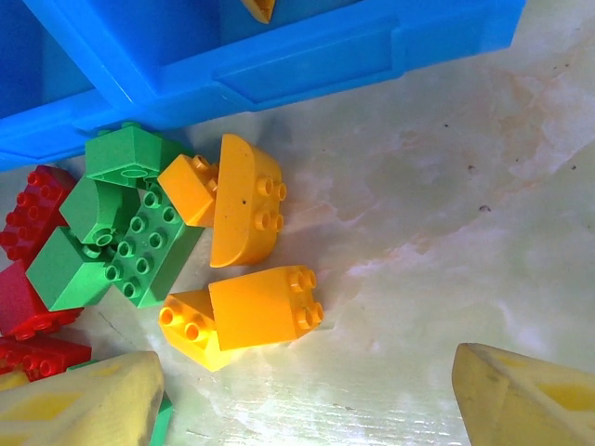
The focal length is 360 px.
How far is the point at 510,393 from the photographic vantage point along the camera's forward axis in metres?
0.068

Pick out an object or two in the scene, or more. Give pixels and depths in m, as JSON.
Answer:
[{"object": "loose orange bricks", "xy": [265, 308], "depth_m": 0.157}]

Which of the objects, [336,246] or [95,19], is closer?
[95,19]

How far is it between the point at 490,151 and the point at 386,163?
0.149 ft

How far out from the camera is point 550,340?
146mm

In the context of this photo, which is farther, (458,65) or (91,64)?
(458,65)

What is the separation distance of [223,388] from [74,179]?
0.171m

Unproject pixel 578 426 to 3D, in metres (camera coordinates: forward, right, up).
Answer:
(0.055, 0.043, -0.031)

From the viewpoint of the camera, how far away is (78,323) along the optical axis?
23.8cm

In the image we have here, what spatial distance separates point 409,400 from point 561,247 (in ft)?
0.304

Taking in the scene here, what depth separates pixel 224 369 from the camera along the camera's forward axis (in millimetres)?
197

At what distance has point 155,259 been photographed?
0.638ft

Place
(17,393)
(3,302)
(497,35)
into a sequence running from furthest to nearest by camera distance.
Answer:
(3,302)
(497,35)
(17,393)

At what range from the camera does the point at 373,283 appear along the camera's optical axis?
173 millimetres

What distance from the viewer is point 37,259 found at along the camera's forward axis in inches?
8.34

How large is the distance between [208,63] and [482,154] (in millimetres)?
124

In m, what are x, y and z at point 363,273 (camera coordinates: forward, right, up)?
(0.175, 0.030, -0.024)

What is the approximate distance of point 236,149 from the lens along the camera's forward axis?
16.9cm
